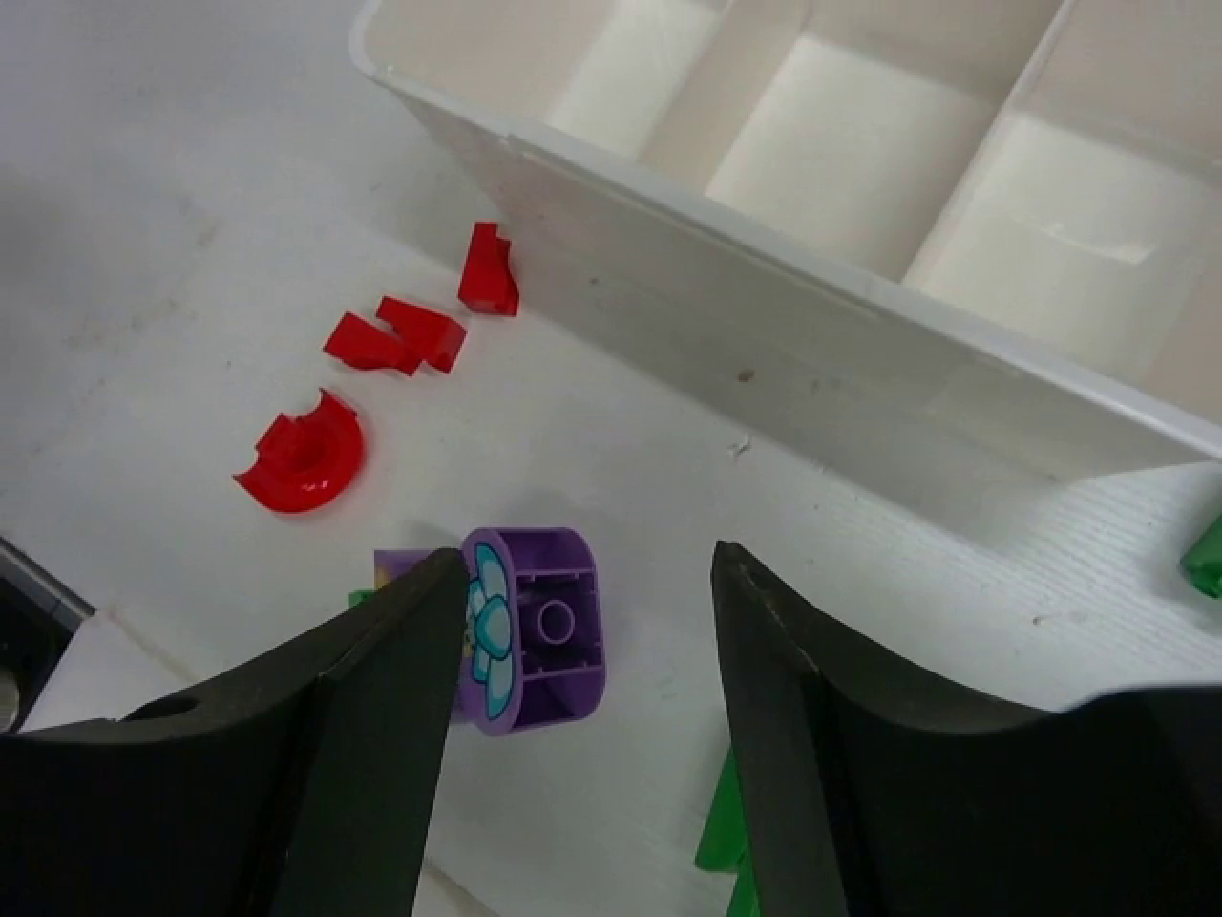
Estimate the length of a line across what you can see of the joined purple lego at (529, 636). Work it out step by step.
Physical size ≈ 6.0 cm
Edge pixels: (529, 530), (529, 726)
Size in pixels = 726 − 530 = 196 px
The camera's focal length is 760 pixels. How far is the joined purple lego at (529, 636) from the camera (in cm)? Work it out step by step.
Distance from the camera = focal length × physical size / size in pixels = 760 × 6.0 / 196 = 23.3 cm
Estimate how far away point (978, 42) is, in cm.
25.7
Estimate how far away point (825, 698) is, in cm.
7.5
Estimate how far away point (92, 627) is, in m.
0.312
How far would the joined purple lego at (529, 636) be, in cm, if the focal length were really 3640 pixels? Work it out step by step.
Distance from the camera = focal length × physical size / size in pixels = 3640 × 6.0 / 196 = 111.4 cm
